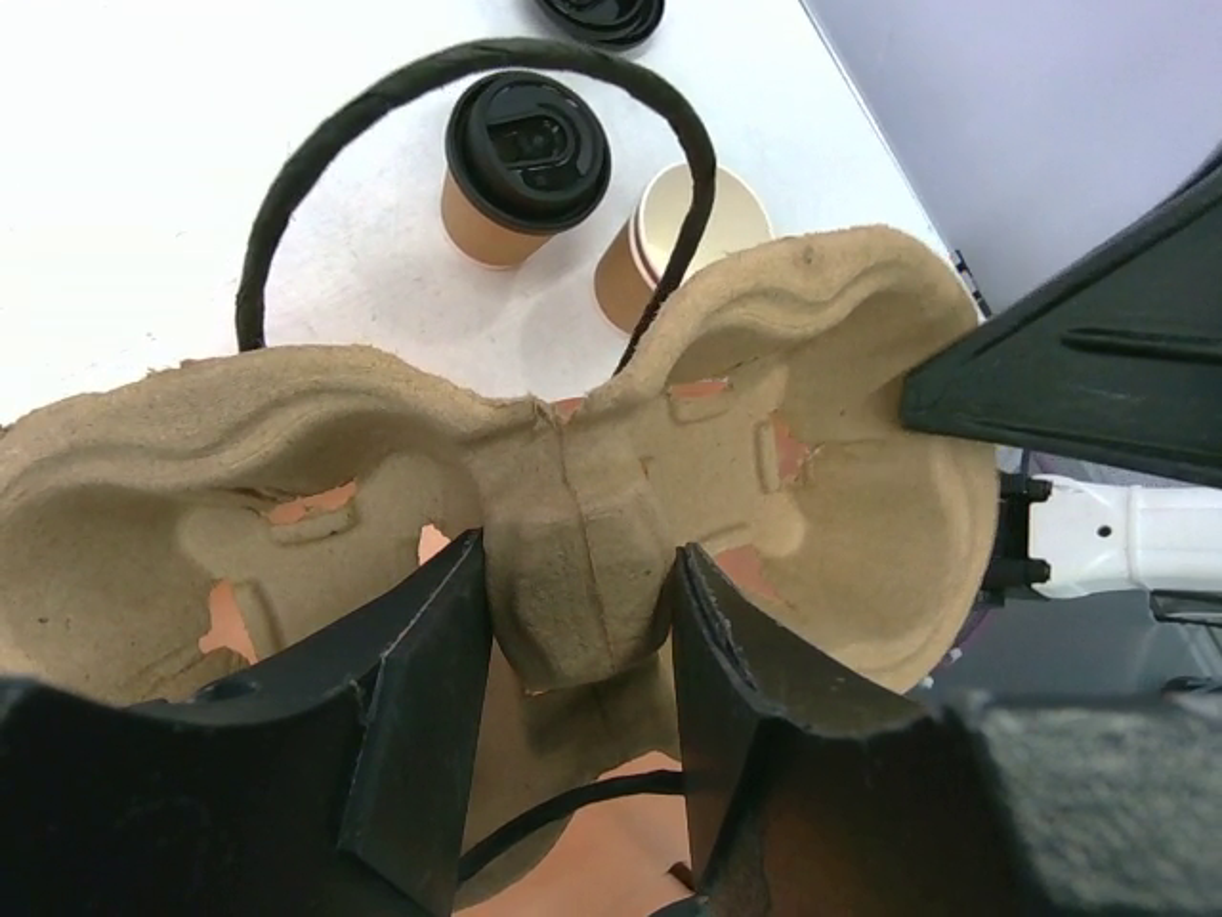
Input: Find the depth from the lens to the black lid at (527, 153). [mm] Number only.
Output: 381
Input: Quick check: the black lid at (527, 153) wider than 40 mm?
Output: yes
